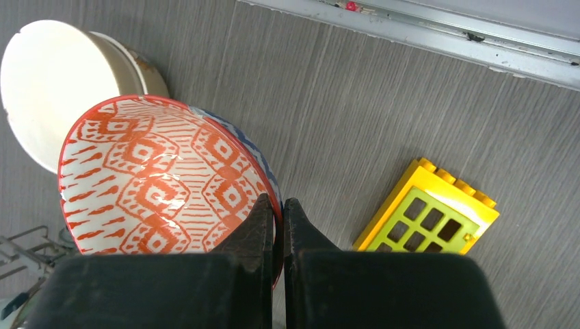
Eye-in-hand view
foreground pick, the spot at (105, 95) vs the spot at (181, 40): The spot at (105, 95)
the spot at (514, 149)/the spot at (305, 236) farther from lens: The spot at (514, 149)
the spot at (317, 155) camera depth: 266 millimeters
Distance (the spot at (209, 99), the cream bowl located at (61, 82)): 115 millimeters
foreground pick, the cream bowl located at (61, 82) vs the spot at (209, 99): The cream bowl located at (61, 82)
